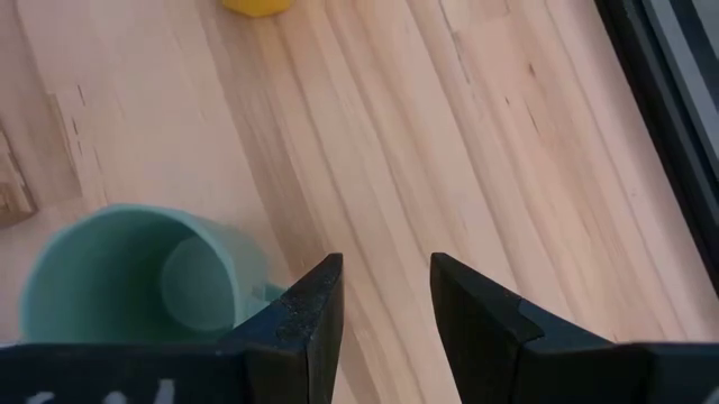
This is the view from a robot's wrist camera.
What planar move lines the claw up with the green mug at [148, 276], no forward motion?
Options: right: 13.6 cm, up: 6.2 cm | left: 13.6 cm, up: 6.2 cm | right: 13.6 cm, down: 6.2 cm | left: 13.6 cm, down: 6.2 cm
left: 13.6 cm, down: 6.2 cm
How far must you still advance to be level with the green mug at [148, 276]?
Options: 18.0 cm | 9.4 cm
9.4 cm
